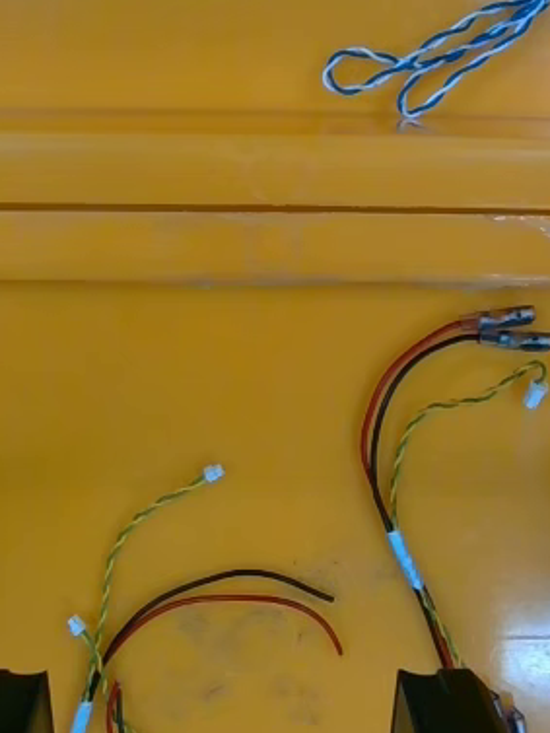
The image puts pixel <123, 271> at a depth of 164 millimeters.
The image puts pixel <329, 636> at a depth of 272 millimeters.
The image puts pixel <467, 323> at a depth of 240 millimeters.
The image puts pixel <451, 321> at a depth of 240 millimeters.
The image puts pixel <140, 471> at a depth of 248 millimeters.
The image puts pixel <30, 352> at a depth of 233 millimeters.
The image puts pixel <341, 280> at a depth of 169 millimeters.
